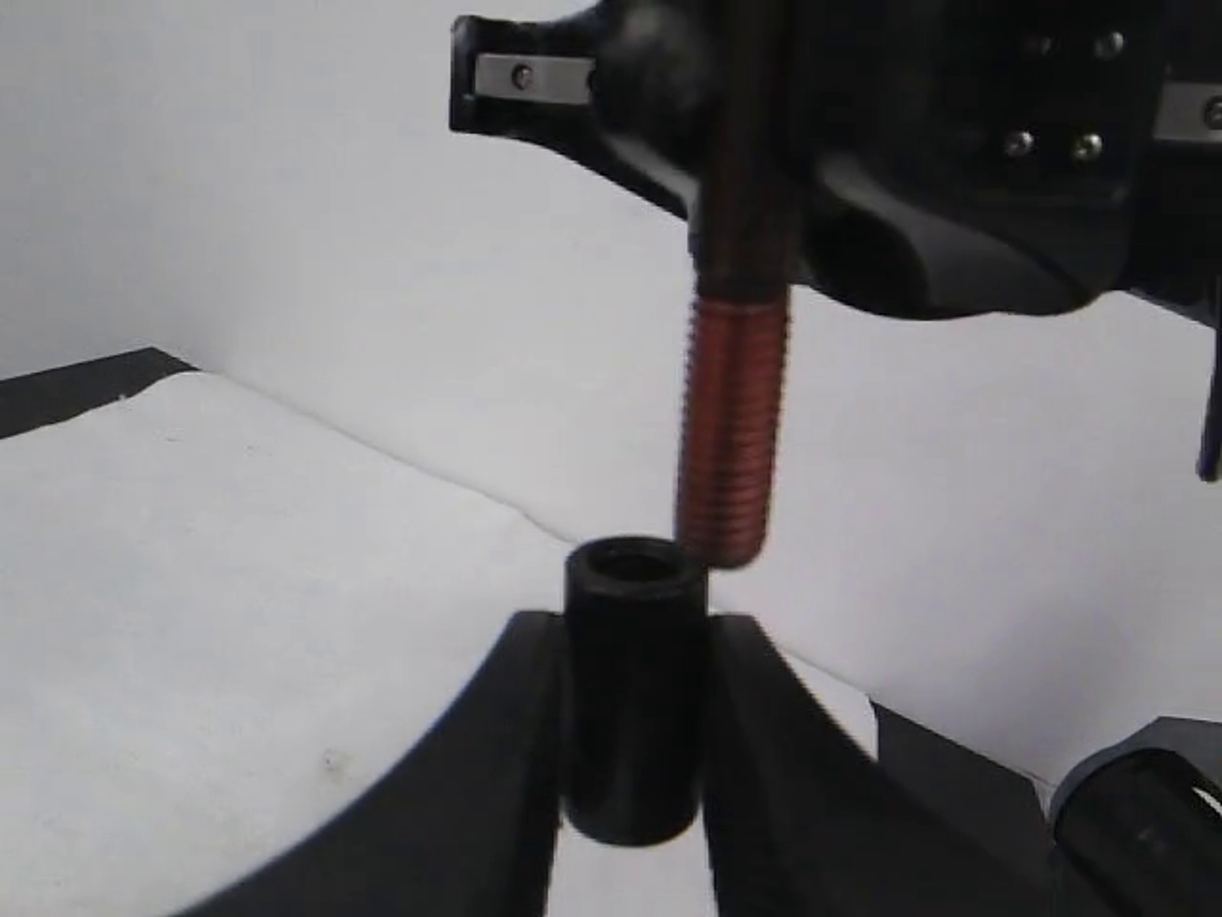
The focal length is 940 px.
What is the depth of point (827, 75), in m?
0.07
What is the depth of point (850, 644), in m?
0.69
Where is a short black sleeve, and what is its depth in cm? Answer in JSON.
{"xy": [634, 713], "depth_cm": 10.7}
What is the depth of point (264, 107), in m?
0.68
